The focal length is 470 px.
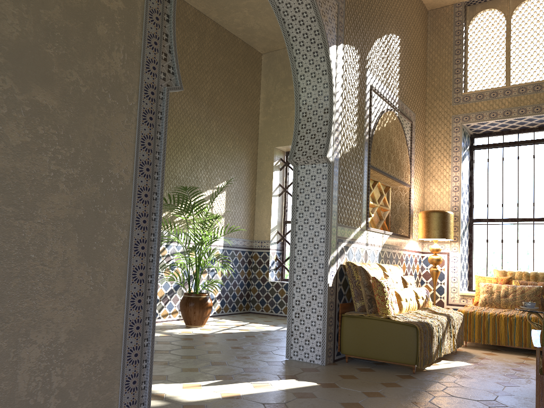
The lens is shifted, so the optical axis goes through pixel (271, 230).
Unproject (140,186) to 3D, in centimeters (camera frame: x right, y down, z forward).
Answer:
(-117, -39, 420)

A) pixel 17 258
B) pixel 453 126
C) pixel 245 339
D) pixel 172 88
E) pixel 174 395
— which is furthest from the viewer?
pixel 453 126

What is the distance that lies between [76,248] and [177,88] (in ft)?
6.05

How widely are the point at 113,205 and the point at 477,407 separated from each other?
4.44 metres

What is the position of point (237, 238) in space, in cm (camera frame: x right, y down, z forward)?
(-100, 23, 1356)

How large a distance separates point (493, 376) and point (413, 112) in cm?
620

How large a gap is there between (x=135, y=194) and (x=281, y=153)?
10.6 meters

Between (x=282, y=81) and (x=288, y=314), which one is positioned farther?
(x=282, y=81)

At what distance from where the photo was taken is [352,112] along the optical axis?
26.2ft

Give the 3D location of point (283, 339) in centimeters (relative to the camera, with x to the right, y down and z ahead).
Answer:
(23, 218, 943)

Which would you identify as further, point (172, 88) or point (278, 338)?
point (278, 338)

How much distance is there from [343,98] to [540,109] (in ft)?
17.4

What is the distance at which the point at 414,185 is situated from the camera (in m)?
10.8

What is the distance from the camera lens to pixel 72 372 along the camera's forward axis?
364cm

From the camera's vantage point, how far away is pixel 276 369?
6.71m

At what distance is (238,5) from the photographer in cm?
1189

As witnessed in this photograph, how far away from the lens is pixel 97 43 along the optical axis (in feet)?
12.6

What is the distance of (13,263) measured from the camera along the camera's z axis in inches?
129

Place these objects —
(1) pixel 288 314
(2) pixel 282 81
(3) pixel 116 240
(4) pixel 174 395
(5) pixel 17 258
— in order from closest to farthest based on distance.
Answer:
(5) pixel 17 258, (3) pixel 116 240, (4) pixel 174 395, (1) pixel 288 314, (2) pixel 282 81

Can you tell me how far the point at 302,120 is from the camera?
25.1 feet

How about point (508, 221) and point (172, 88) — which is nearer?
point (172, 88)

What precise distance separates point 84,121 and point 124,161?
0.47 m

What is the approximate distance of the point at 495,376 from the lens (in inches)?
271
